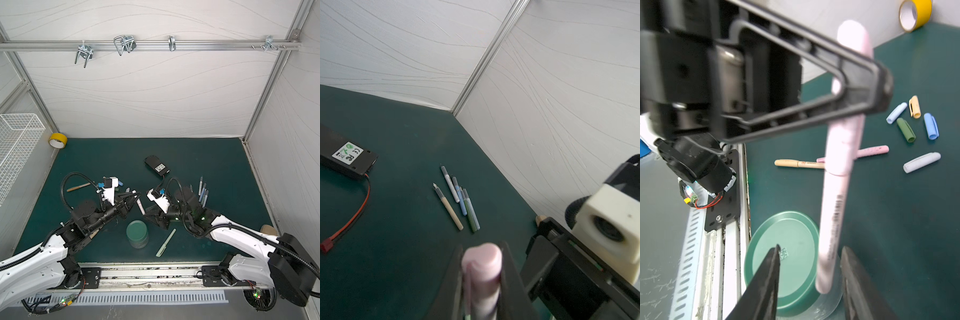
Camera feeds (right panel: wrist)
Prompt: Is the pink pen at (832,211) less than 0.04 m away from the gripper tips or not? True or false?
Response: true

